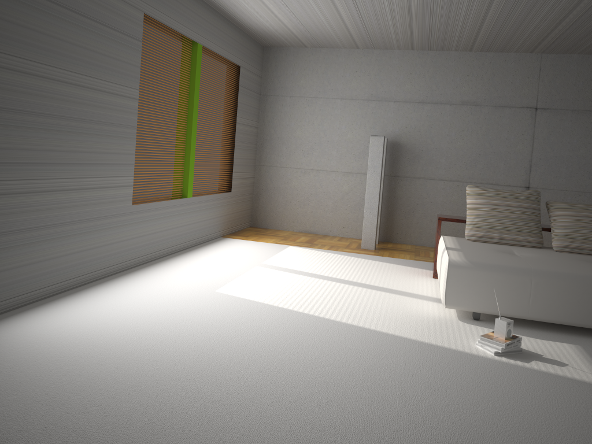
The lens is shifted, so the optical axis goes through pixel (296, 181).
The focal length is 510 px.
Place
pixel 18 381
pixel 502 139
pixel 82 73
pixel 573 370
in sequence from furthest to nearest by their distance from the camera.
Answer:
pixel 502 139, pixel 82 73, pixel 573 370, pixel 18 381

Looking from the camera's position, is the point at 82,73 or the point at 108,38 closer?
the point at 82,73

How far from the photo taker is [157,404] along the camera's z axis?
8.34ft

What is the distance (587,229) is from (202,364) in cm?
420

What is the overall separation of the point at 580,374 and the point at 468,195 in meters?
2.70

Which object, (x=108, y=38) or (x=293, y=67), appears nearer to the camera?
(x=108, y=38)

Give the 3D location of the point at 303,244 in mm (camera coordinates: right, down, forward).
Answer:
(116, 939, 7597)

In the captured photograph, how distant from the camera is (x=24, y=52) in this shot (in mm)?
3650

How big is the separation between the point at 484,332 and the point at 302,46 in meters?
5.86

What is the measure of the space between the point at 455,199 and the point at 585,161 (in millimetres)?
1963

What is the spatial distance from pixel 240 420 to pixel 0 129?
8.33 feet

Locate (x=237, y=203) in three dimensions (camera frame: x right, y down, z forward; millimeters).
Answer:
(-936, 365, 8236)

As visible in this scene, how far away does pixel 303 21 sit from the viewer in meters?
7.02

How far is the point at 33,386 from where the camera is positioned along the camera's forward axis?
104 inches

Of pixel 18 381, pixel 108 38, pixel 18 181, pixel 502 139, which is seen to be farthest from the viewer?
pixel 502 139

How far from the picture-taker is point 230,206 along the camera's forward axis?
26.0 feet

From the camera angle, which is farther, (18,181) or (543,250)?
(543,250)

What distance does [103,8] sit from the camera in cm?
448

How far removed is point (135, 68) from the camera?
504 centimetres

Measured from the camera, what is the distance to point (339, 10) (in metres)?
6.36

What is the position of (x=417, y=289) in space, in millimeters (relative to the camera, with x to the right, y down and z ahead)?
(1269, 1135, 5329)

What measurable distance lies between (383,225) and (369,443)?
6215 millimetres

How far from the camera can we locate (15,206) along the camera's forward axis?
370cm
